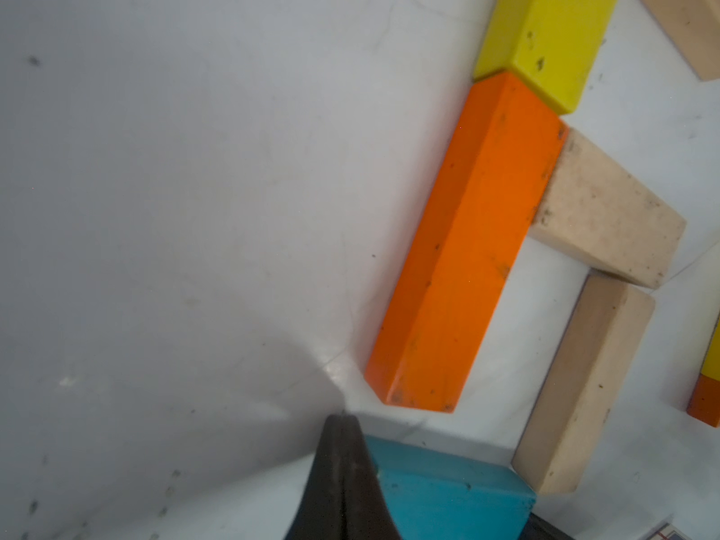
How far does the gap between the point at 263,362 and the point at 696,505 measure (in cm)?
41.6

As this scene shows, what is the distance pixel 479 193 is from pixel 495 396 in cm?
8.4

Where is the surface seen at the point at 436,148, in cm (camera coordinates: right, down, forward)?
(2.1, -3.3, 8.8)

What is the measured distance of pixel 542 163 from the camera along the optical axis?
8.9cm

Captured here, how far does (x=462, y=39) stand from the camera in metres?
0.083

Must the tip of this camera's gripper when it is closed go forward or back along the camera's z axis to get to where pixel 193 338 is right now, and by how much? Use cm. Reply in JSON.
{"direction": "back", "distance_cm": 2.4}

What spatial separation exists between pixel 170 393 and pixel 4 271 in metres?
0.040

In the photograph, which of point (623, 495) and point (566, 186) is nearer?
point (566, 186)

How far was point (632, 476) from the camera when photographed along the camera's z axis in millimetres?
210

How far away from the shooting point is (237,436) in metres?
0.084

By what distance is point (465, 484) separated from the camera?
0.357 ft

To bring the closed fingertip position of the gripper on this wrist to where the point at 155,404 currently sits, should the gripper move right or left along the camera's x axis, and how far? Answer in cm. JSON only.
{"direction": "left", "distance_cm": 4.4}

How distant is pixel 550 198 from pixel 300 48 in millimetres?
80

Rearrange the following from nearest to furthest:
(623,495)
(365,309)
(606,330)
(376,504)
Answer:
(376,504) < (365,309) < (606,330) < (623,495)

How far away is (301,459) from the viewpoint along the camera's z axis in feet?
0.311

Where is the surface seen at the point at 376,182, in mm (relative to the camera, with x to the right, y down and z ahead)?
(4, -22, 82)

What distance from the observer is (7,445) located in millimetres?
61

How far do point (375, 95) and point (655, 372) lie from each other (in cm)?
22.2

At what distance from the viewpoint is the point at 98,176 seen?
0.057 meters

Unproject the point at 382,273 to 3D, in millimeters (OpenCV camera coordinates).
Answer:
(6, 1, 90)

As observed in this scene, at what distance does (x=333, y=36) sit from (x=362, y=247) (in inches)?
1.88

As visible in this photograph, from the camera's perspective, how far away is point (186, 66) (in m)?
0.059

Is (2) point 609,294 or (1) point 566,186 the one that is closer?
(1) point 566,186

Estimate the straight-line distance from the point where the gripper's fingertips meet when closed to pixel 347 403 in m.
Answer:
0.009

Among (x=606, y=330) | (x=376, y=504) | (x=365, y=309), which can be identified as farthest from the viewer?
(x=606, y=330)

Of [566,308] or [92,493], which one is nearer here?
[92,493]

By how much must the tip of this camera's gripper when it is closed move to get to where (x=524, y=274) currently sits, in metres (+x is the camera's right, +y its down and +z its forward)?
(0.067, -0.047, 0.022)
